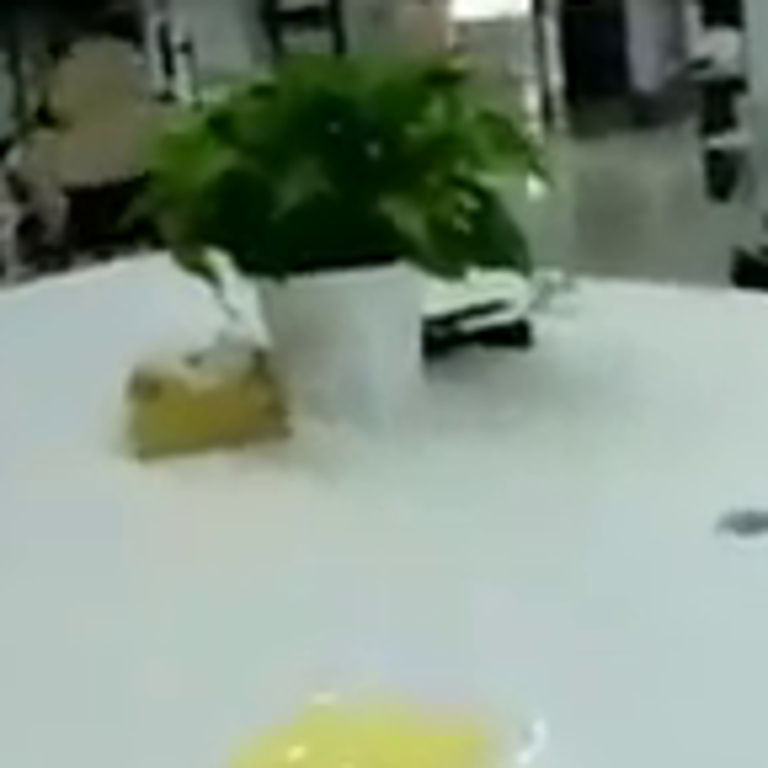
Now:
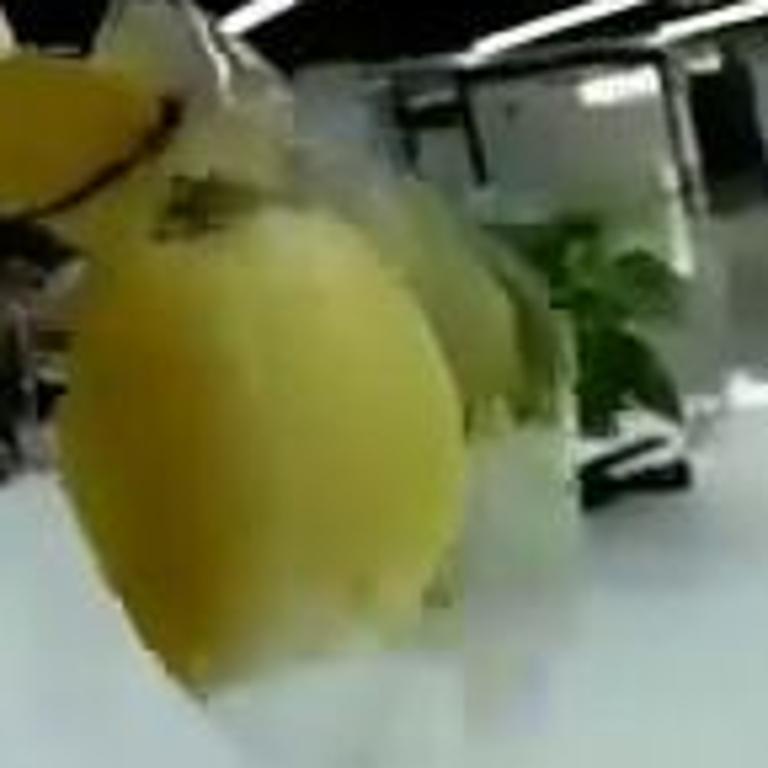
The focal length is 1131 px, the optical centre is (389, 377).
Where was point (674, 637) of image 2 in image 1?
[512, 465]
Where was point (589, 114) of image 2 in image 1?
[457, 28]
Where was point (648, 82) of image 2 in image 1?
[519, 2]
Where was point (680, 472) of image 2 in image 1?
[523, 331]
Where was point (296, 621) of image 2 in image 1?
moved
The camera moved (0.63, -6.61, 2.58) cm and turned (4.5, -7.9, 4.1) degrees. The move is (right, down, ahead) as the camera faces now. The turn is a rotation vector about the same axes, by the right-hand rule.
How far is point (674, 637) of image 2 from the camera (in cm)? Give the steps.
Match in image 1: (512, 465)
Lens distortion: too large to triangulate
Estimated depth ~ 76.4 cm
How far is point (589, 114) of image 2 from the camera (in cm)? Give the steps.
Match in image 1: (457, 28)
Lens distortion: too large to triangulate
Estimated depth ~ 564.3 cm
